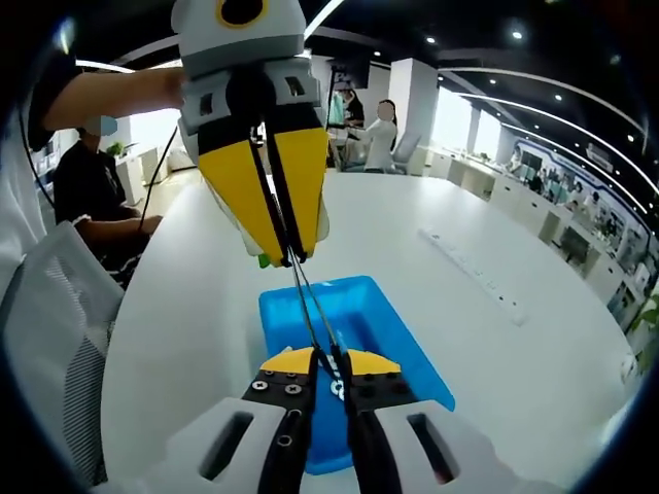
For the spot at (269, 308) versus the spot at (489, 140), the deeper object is the spot at (489, 140).
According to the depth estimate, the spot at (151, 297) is 225 millimetres from the camera.
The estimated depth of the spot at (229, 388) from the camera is 160 millimetres.
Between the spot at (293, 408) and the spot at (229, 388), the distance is 151 millimetres.
